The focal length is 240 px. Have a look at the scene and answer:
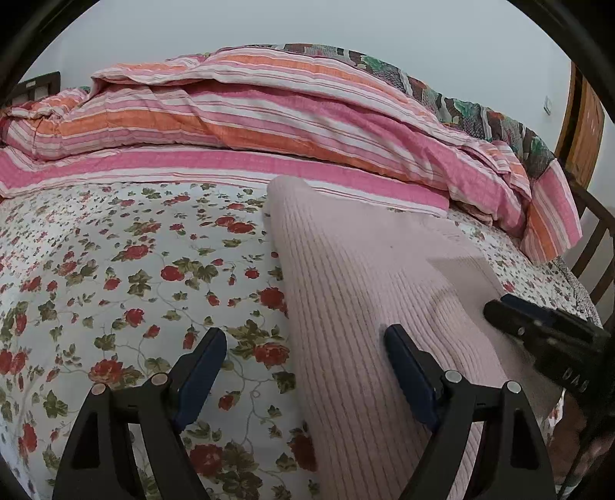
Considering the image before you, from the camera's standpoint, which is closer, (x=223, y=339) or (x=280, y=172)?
(x=223, y=339)

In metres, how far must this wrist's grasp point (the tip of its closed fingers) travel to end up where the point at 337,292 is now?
0.03

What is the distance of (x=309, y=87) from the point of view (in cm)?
29.0

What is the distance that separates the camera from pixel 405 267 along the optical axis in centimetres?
16.1

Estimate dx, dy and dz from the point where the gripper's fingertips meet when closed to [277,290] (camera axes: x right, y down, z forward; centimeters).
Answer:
(-1.9, -1.8, 4.1)

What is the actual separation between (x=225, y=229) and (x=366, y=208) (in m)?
0.14

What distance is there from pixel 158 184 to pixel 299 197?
0.687 ft

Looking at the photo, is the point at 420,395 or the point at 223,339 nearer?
the point at 420,395

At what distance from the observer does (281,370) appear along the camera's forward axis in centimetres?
12.2

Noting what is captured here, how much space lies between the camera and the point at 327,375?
0.10 meters

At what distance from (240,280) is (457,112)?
0.68m

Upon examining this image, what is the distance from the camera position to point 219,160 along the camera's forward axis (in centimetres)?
32.4

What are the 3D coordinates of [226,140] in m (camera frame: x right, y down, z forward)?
(-0.125, -0.207, 0.330)

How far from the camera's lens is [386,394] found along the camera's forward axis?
9.2 cm

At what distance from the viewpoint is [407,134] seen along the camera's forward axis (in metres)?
0.34

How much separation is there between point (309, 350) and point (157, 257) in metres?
0.14

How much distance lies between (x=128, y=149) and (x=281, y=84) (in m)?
0.30

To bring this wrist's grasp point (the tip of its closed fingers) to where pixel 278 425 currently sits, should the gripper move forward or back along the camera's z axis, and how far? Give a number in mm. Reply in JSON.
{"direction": "back", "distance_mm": 34}

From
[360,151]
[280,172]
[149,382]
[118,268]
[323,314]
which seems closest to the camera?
[149,382]

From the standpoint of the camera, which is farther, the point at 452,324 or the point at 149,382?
the point at 452,324

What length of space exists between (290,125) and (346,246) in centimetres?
26.8

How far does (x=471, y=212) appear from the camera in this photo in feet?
1.51

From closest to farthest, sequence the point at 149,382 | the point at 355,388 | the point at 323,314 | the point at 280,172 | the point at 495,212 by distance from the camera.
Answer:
the point at 149,382 → the point at 355,388 → the point at 323,314 → the point at 280,172 → the point at 495,212

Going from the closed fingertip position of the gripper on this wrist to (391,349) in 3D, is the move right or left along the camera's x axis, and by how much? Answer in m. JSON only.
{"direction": "right", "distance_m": 0.042}

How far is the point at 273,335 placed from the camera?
5.49 inches

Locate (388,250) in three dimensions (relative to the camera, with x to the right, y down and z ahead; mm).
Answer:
(65, -13, 174)

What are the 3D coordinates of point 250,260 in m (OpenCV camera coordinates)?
(-0.044, -0.006, 0.192)
